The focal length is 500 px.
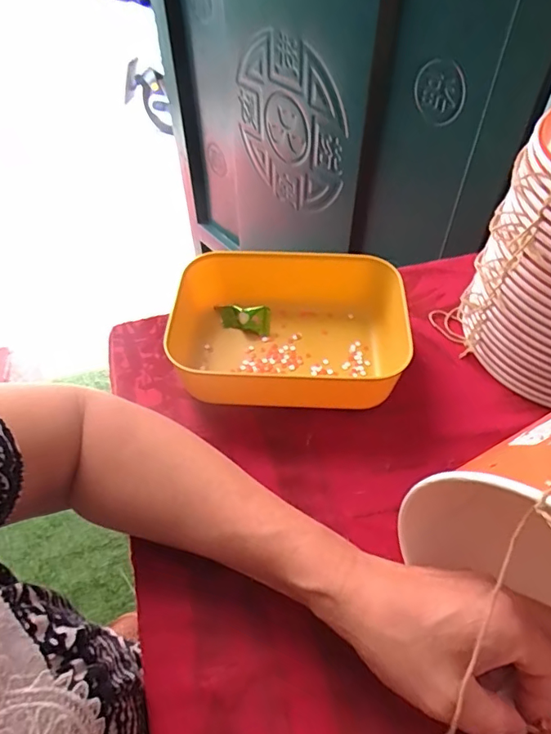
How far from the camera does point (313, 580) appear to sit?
0.265 metres

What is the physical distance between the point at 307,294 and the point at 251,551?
0.862ft

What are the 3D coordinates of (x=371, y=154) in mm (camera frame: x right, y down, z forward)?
(136, -300, 708)

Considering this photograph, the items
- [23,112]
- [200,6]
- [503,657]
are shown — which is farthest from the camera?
[200,6]

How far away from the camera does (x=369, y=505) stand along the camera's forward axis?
1.189 feet

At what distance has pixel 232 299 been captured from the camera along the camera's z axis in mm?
474

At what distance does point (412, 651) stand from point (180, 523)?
143mm

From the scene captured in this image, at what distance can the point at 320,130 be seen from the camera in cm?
73.8

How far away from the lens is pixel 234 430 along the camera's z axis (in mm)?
403

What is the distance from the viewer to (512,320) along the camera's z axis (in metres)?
0.400

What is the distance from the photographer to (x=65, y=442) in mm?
314

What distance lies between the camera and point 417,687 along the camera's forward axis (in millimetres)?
238

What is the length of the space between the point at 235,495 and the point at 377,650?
4.38 inches

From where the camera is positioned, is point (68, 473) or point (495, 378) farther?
point (495, 378)

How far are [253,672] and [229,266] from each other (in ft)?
1.044

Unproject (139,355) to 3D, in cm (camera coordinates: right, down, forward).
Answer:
(-12.5, -1.1, 45.6)

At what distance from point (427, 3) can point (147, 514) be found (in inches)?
22.62

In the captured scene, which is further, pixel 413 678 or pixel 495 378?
pixel 495 378

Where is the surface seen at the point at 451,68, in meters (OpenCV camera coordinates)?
(0.191, -0.325, 0.545)

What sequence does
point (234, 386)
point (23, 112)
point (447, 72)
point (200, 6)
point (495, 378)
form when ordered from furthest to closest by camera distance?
1. point (200, 6)
2. point (447, 72)
3. point (495, 378)
4. point (234, 386)
5. point (23, 112)

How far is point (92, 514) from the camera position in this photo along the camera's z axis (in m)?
0.323

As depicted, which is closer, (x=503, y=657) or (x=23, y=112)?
(x=503, y=657)

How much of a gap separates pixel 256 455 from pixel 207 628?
0.125 m
